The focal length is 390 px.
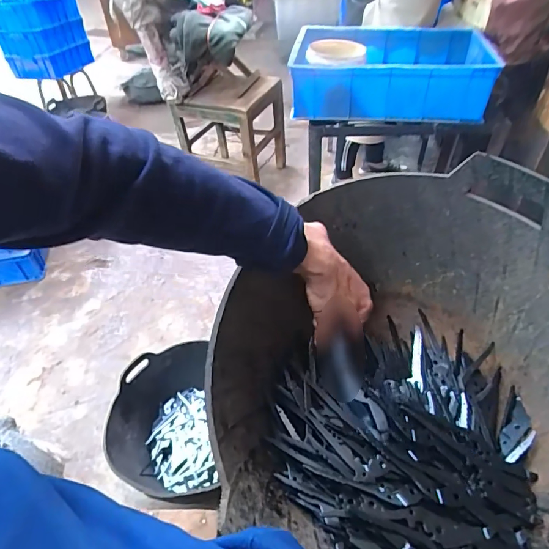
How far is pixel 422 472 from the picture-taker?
38.9cm

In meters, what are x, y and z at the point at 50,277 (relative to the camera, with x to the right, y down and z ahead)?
(-1.021, 0.015, 1.788)

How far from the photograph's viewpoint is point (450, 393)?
477 mm

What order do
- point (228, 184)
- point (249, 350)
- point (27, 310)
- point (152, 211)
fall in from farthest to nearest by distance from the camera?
point (27, 310) → point (249, 350) → point (228, 184) → point (152, 211)

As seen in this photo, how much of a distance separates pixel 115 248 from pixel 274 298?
5.033 ft

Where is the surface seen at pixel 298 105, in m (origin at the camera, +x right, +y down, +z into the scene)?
(0.068, -0.473, 1.098)

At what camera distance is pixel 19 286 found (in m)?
1.760

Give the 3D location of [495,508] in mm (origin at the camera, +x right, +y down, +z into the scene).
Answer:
(214, 227, 380)

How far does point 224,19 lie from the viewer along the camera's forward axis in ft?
5.310

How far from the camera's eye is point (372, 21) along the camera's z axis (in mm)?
1394

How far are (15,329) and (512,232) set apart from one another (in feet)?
5.684

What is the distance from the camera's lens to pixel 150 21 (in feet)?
5.457

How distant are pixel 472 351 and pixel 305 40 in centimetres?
103.2

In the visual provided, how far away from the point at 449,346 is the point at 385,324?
3.56 inches

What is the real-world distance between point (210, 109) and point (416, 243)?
60.76 inches

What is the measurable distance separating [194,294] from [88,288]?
48.5 cm

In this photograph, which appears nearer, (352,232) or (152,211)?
(152,211)

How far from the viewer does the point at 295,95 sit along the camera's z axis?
105.5cm

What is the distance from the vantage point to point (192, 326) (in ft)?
5.040

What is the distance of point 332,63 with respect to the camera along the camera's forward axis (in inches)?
41.37

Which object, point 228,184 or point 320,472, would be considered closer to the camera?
point 228,184

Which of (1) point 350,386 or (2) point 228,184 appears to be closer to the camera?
(2) point 228,184

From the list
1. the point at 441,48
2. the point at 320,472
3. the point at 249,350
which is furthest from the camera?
the point at 441,48
